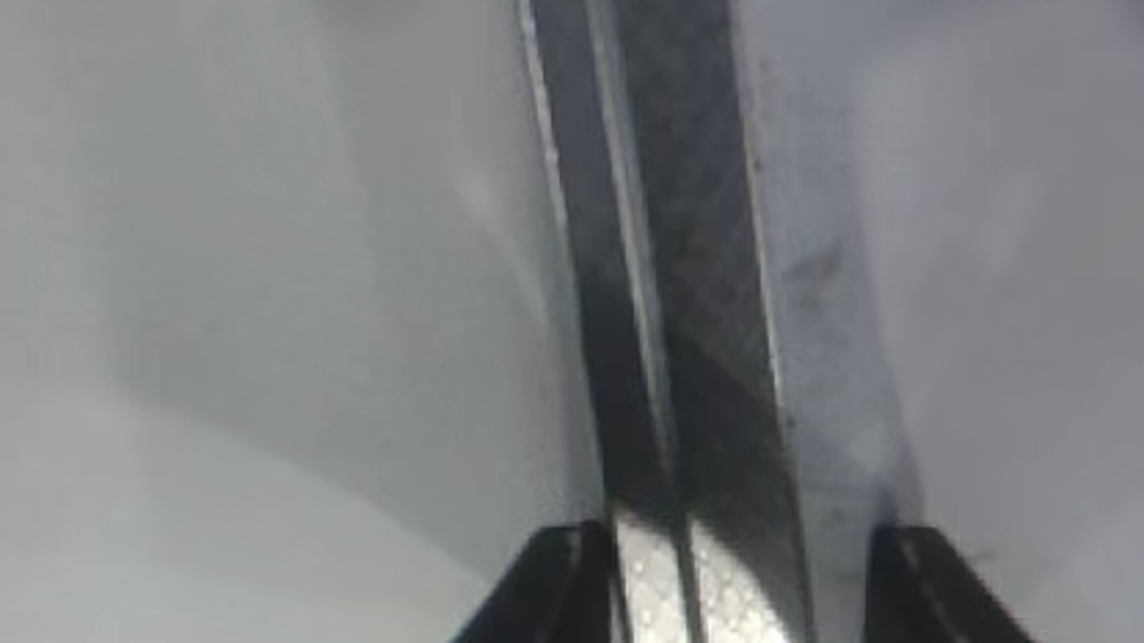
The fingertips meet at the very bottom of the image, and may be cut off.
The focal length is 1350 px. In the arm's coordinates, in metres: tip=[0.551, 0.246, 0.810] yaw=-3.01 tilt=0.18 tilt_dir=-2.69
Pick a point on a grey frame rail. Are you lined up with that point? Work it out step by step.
Grey frame rail: pixel (704, 481)
Spot straight below the gripper: (733, 598)
Gap right in the picture: about -0.003 m
Gap up in the picture: about 0.011 m
Picture right, in the arm's axes = (cos(yaw), sin(yaw)) = (cos(-3.01), sin(-3.01)) = (-0.991, -0.131)
Picture up, in the arm's axes = (-sin(yaw), cos(yaw)) = (0.131, -0.991)
Move = gap right * picture right + gap up * picture up = -0.003 * (-0.991, -0.131) + 0.011 * (0.131, -0.991) = (0.004, -0.011) m
New position = tip + move = (0.551, 0.246) + (0.004, -0.011) = (0.555, 0.235) m
Length of the move = sqrt(0.004^2 + (-0.011)^2) = 0.012 m
Lined up (within 0.02 m)? 0.012 < 0.02, so yes
